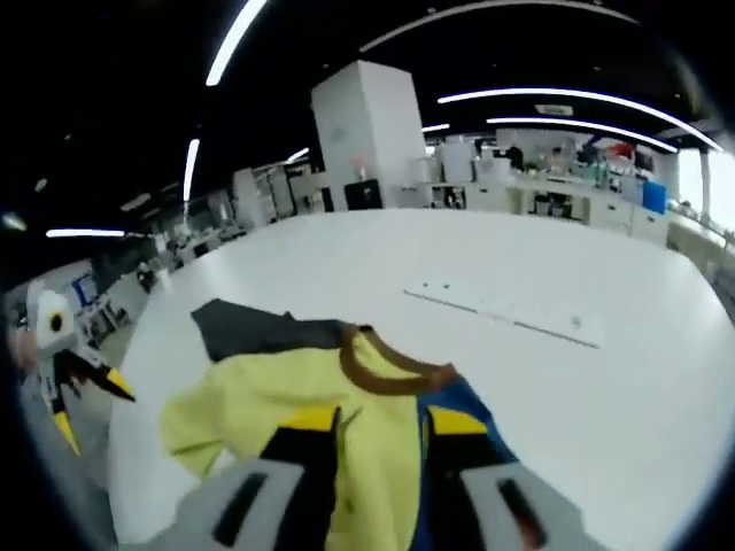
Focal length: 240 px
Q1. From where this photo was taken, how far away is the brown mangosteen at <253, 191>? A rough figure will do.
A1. I don't see the brown mangosteen anywhere in the frame.

Q2. Locate a white strip with one point.
A2. <505, 311>

Q3. Checking: how far is the point at <476, 158> from the point at <426, 178>? A rough figure will do.
A3. roughly 627mm

Q4. Quick one: depth of the point at <498, 328>? A rough figure will do.
A4. roughly 253mm

